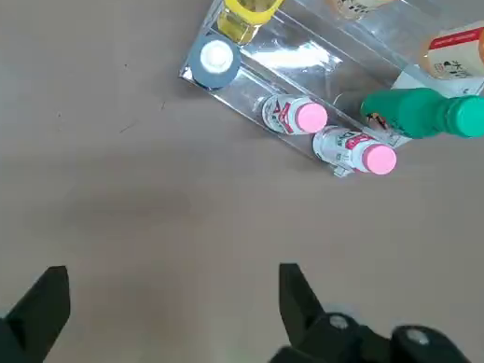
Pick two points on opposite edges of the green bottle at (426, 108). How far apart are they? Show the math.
Real span ≈ 6.0 cm
Endpoints: (426, 87), (428, 135)
Span in the image = √((428 − 426)² + (135 − 87)²) = 48 px
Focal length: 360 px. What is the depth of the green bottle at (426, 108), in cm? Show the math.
Depth = focal length × real span ÷ span in the image = 360 × 6.0 ÷ 48 = 45.0 cm
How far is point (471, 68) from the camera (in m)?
0.39
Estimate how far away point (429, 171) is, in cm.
67.2
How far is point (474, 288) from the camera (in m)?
0.70
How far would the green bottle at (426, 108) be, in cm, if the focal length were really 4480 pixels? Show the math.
Depth = focal length × real span ÷ span in the image = 4480 × 6.0 ÷ 48 = 560.0 cm
